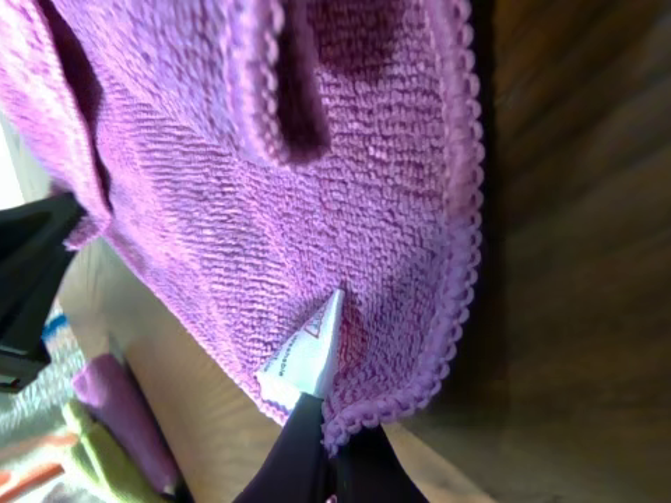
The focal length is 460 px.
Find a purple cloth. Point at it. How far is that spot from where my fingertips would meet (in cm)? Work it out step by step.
Where the fingertips would meet: pixel (327, 415), depth ≈ 9.5 cm
Purple cloth: pixel (106, 391), depth ≈ 37.7 cm
Forward = object depth - fingertip depth = 37.7 - 9.5 = 28.2 cm
Right of the fingertips ≈ -18.5 cm
Down from the fingertips ≈ 8.4 cm
Straight-line distance = √(forward² + right² + down²) = √(28.2² + (-18.5)² + 8.4²) = 34.8 cm
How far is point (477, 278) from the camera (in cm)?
6.4
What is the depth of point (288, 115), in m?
0.070
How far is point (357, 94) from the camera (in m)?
0.066
